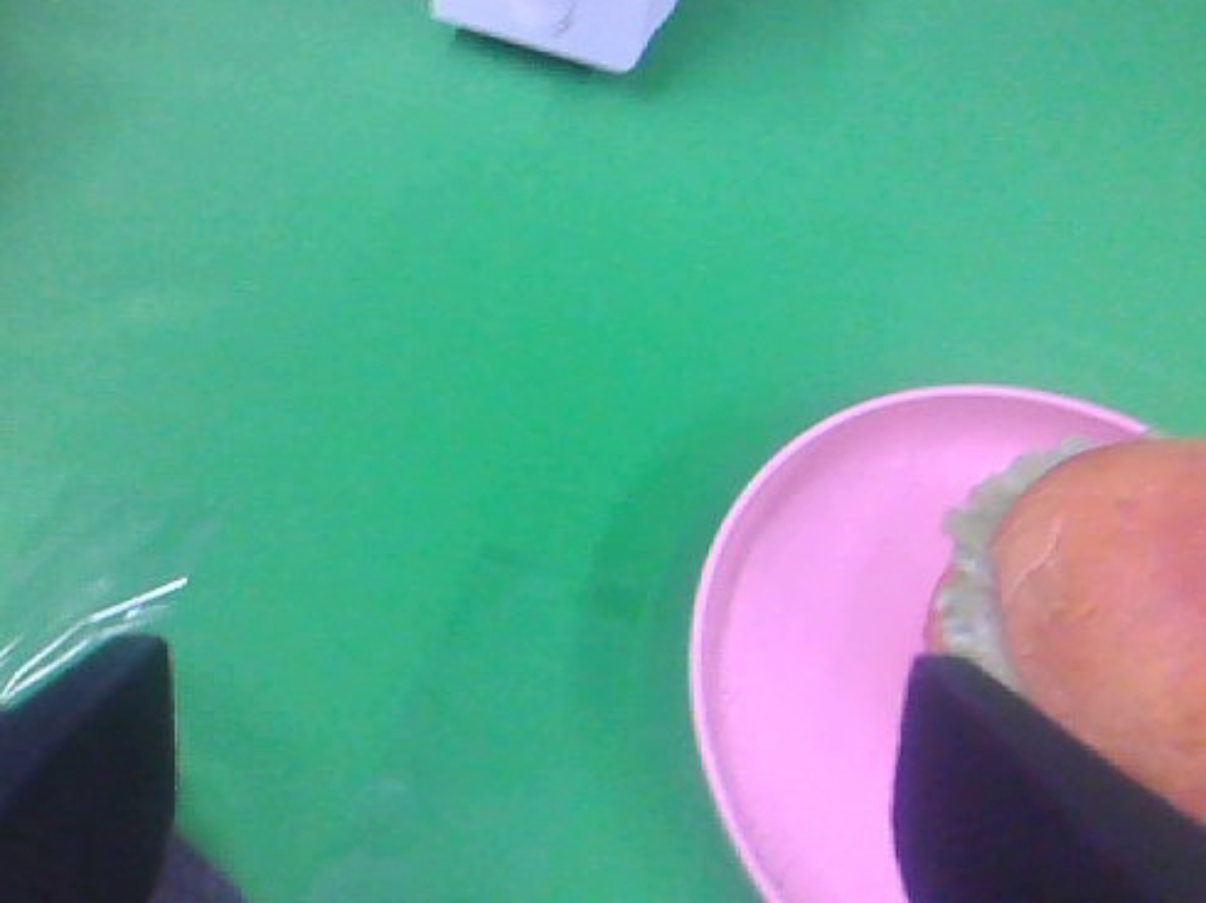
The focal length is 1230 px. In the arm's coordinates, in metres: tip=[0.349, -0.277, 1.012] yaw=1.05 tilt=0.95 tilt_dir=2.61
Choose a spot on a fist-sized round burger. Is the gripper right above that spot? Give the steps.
Fist-sized round burger: pixel (1165, 616)
Spot straight below the gripper: below the image
Offset right in the image ≈ 0.160 m
Offset up in the image ≈ 0.086 m
Image right, in the arm's axes = (cos(yaw), sin(yaw)) = (cos(1.05), sin(1.05)) = (0.498, 0.867)
Image up, in the arm's axes = (-sin(yaw), cos(yaw)) = (-0.867, 0.498)
Move = offset right × image right + offset up × image up = 0.160 × (0.498, 0.867) + 0.086 × (-0.867, 0.498) = (0.005, 0.182) m
Target = tip + move = (0.349, -0.277) + (0.005, 0.182) = (0.354, -0.095) m
Length of the move = √(0.005² + 0.182²) = 0.182 m
Lined up (within 0.02 m)? 0.182 ≥ 0.02, so no
